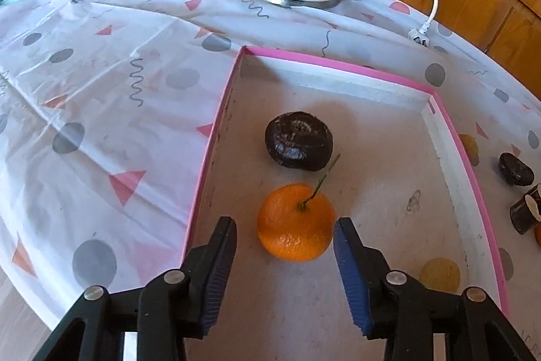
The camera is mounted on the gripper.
Is the dark fruit at pixel (x=299, y=141) too wide to fit in the gripper, which opens to 0.02 m? (yes/no)

Yes.

Relative to where the tray at pixel (x=284, y=353) is, is the dark fruit at pixel (x=299, y=141) farther from the lens or closer to it?

Farther.

If the tangerine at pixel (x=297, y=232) were slid to the dark fruit at pixel (x=299, y=141), which way would it move in the image, down or up?

Up.

The tangerine doesn't move. Which direction in the frame, up or down, does the tray at pixel (x=284, y=353) have to travel to reach it?

Up.

